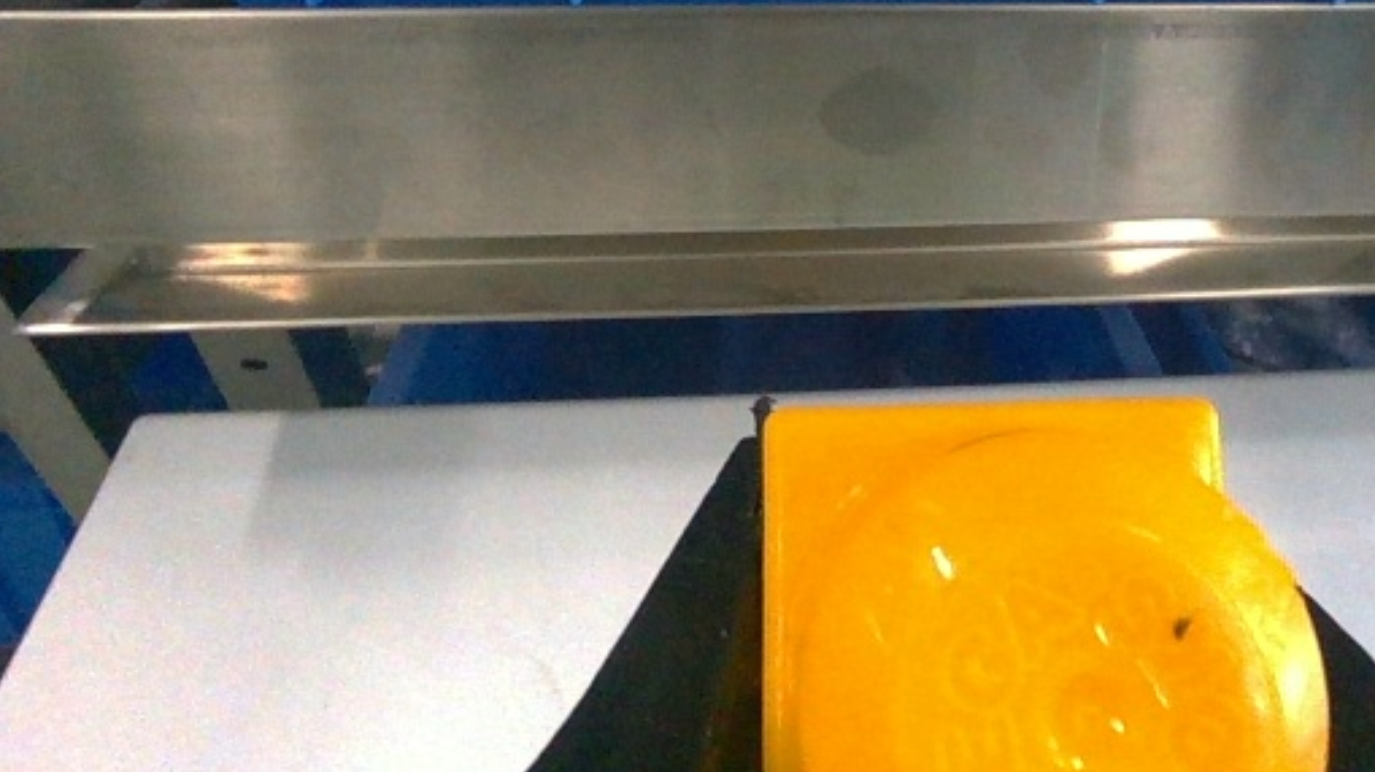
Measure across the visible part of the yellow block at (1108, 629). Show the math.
Real span ≈ 3.3 cm
Opposite edges: (761, 632), (1310, 628)
Span in pixels = sqrt((1310 - 761)^2 + (632 - 628)^2) = 549 px
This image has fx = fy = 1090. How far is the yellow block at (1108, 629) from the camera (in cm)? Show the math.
Distance from the camera = focal length * real span / span in pixels = 1090 * 3.3 / 549 = 6.6 cm
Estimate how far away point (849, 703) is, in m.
0.06
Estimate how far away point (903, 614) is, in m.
0.06
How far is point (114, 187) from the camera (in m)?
0.30
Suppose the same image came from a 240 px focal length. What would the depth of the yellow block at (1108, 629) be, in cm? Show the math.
Distance from the camera = focal length * real span / span in pixels = 240 * 3.3 / 549 = 1.4 cm
